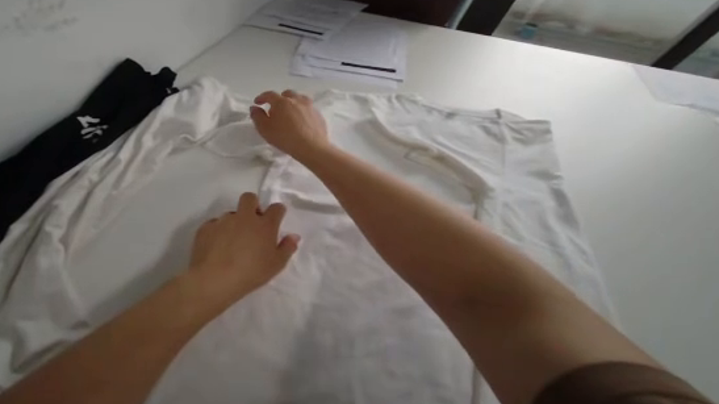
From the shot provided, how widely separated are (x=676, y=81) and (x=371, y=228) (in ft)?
3.393

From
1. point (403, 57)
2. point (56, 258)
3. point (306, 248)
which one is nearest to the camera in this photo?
point (56, 258)

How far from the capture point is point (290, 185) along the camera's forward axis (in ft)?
1.729

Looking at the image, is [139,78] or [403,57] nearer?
[139,78]

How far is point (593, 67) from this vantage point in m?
1.005

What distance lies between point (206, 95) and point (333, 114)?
0.201 metres

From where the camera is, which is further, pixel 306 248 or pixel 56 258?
pixel 306 248

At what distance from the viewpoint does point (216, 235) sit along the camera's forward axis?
1.248 ft

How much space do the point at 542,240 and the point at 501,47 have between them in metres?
0.688

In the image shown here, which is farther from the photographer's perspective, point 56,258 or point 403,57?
point 403,57

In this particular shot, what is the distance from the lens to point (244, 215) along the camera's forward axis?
1.362ft

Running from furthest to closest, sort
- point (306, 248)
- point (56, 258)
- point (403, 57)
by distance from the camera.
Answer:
point (403, 57) → point (306, 248) → point (56, 258)

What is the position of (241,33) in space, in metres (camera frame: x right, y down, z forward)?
(-0.238, -0.461, 0.761)

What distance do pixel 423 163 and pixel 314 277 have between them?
0.910ft

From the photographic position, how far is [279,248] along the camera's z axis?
0.416 metres

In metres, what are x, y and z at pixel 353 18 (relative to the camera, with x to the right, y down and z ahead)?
(-0.004, -0.578, 0.916)

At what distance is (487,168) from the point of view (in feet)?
2.120

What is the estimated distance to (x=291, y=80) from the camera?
701 millimetres

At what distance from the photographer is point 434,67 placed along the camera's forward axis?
0.848m

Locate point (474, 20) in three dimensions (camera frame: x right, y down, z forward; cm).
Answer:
(53.5, -110.5, 188.3)

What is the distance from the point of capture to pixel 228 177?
0.516 metres

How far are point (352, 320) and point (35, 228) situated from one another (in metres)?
0.340

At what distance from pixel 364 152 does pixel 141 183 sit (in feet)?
1.053
